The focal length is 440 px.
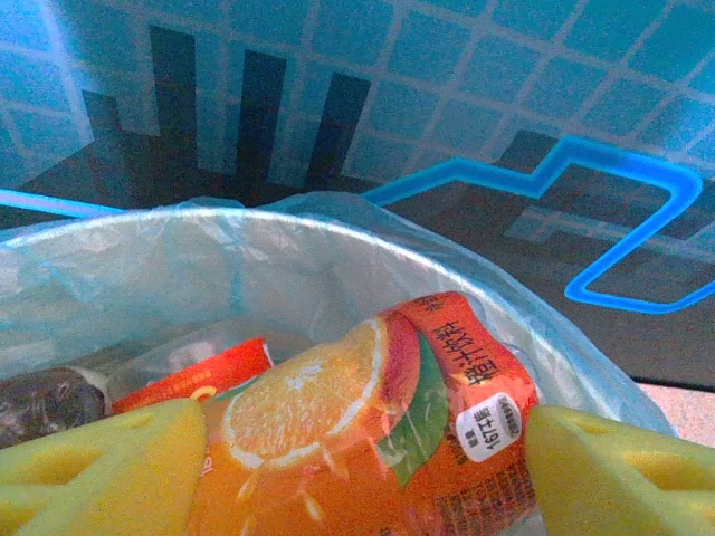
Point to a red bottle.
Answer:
(196, 380)

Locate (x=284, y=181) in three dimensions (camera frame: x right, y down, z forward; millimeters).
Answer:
(-46, -54, 275)

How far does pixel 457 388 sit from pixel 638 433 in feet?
0.111

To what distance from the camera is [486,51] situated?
0.673 feet

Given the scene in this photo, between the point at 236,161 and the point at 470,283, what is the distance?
6.90 inches

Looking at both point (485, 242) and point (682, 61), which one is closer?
point (682, 61)

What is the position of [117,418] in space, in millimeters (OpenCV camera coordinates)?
(-44, 28, 80)

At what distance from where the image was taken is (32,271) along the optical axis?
133mm

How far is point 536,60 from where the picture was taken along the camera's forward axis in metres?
0.209

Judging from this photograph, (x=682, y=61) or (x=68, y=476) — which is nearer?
(x=68, y=476)

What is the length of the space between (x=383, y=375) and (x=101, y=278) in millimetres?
104

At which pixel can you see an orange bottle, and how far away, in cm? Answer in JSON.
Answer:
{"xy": [369, 424], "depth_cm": 9.3}

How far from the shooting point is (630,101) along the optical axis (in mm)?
226

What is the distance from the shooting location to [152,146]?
25.2cm

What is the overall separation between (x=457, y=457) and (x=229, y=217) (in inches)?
3.85

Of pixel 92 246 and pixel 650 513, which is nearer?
pixel 650 513

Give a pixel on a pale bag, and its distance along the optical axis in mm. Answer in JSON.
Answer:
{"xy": [134, 278], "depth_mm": 148}

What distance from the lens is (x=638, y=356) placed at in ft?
1.608

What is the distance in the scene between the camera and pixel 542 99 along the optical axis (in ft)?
0.743

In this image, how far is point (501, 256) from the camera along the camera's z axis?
33.9 cm
